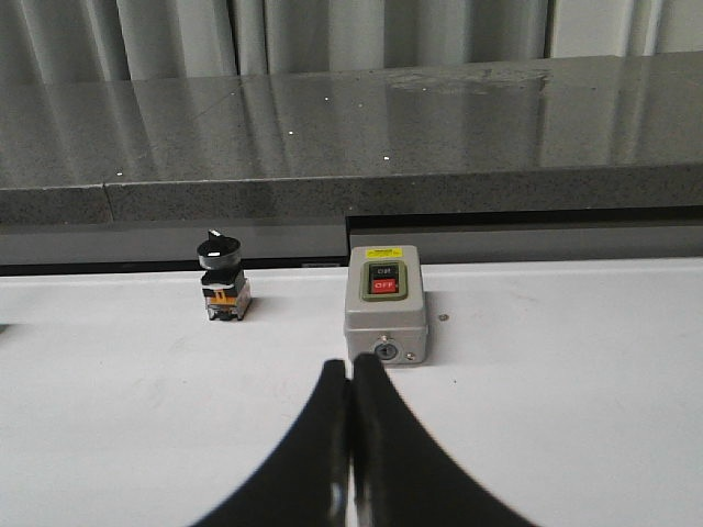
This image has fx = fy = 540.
### Work out how far point 447,270 is from the camera's viewpoint. No need to be exact.
51cm, roughly.

### Which has the larger distance to the camera, the grey switch box @ 383,303 or point 476,146?
Point 476,146.

### How far is point 517,51 to the grey switch box @ 383,303? No need to be exact.
I get 81cm.

### Point 586,346 is how far from the camera? No need to be exact.
It's roughly 40cm from the lens.

### Depth reading at point 517,51? No need to be exact.
Roughly 102cm.

